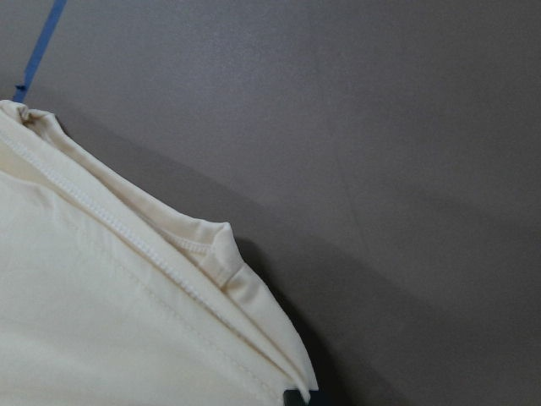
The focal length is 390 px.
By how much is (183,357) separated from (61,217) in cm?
10.4

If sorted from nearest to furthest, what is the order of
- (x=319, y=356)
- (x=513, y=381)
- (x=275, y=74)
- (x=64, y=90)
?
(x=513, y=381) → (x=319, y=356) → (x=275, y=74) → (x=64, y=90)

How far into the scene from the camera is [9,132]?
0.775 ft

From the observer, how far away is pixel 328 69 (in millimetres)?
186

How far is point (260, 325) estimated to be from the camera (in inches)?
6.34

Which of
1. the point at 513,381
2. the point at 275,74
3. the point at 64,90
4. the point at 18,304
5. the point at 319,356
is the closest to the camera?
the point at 513,381

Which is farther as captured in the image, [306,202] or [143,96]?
[143,96]

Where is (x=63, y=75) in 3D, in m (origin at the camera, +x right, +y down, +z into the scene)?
(-0.132, -0.080, 0.248)

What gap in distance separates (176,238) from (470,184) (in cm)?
13.5

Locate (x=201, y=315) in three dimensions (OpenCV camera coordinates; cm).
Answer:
(-3.0, 5.0, 17.0)

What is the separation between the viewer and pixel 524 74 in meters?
0.157

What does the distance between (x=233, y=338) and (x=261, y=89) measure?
12.0 cm

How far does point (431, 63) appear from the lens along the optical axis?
17.0 cm

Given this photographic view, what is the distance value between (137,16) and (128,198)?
0.358 ft

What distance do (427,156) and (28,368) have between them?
0.749ft

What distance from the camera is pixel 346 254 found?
0.574 feet

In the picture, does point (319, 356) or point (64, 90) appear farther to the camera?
point (64, 90)

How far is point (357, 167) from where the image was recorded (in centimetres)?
17.7

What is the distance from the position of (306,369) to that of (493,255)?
0.086m

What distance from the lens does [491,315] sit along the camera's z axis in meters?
0.153

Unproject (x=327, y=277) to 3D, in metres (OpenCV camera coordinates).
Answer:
(0.025, 0.034, 0.177)

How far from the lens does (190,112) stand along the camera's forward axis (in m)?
0.211
